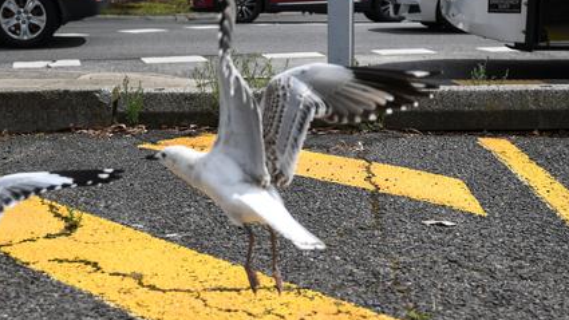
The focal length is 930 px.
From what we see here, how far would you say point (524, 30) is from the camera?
315 inches

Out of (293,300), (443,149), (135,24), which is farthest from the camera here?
(135,24)

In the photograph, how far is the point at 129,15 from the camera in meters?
17.1

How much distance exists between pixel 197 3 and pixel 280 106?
14.0 metres

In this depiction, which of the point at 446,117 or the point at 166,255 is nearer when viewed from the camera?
the point at 166,255

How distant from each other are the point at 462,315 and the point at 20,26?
8.92 metres

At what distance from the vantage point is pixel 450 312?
3190mm

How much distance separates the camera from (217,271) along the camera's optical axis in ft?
11.7

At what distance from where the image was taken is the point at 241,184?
2.63 meters

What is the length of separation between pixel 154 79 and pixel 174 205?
10.2ft

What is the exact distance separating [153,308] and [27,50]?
27.6ft

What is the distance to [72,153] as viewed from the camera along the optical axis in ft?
17.7

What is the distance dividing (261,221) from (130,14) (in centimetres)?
1528

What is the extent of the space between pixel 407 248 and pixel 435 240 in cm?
17

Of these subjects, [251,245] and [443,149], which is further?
[443,149]

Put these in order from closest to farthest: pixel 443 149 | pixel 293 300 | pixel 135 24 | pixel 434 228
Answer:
1. pixel 293 300
2. pixel 434 228
3. pixel 443 149
4. pixel 135 24

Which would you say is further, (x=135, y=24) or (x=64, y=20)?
(x=135, y=24)

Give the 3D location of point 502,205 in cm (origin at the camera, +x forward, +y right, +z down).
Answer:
(448, 105, 22)

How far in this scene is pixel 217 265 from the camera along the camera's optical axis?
3.62 meters

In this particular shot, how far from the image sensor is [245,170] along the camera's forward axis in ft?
8.72

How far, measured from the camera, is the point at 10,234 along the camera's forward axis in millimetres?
3982

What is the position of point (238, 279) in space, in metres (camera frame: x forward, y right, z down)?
(3.49, -0.17, 0.45)

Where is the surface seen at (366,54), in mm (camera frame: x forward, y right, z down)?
(10876, 958, -1241)
